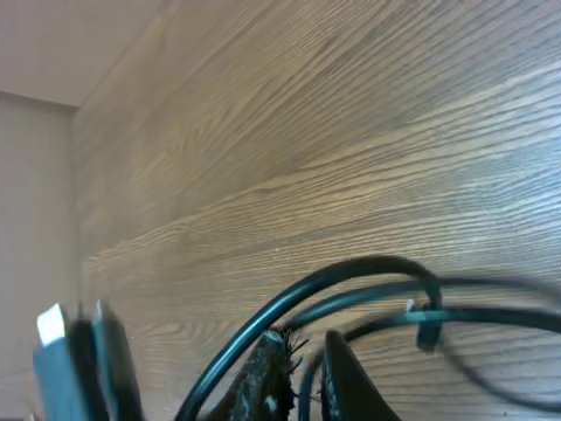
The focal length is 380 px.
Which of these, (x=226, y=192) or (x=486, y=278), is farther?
(x=226, y=192)

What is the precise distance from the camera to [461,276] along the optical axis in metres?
0.295

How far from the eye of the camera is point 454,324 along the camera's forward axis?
29.9 cm

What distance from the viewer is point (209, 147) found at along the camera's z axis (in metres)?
0.557

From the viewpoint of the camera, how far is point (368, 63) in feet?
1.181

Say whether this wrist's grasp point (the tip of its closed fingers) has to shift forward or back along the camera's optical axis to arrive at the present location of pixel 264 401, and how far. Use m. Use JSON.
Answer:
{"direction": "back", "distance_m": 0.034}

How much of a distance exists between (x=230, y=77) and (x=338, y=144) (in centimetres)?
21.8

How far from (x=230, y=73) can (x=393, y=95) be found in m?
0.263

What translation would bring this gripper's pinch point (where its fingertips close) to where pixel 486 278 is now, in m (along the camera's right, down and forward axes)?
(0.152, 0.018, 0.186)

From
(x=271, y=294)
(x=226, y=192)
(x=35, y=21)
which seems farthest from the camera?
(x=35, y=21)

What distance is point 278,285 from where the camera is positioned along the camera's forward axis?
0.449 metres

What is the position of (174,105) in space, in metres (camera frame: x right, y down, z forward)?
(-0.171, -0.171, 0.633)

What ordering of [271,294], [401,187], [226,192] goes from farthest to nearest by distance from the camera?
[226,192], [271,294], [401,187]

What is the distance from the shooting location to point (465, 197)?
29.2 centimetres

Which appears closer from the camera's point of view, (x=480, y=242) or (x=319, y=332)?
(x=480, y=242)

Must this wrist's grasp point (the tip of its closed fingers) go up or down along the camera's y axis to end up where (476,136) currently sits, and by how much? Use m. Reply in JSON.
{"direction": "up", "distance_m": 0.093}

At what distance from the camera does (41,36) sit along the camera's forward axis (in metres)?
0.736

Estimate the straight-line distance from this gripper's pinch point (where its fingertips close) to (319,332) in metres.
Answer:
0.323

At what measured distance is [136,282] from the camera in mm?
732

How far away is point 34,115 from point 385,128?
0.950m

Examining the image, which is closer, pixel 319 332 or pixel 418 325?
pixel 418 325

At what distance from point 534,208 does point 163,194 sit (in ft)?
1.815

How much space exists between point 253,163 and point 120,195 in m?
0.416

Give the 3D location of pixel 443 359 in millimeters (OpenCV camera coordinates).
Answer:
(136, 124, 305)

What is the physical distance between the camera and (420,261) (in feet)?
1.051

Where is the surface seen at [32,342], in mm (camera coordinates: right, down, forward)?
(-538, 286, 866)

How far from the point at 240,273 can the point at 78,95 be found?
705 mm
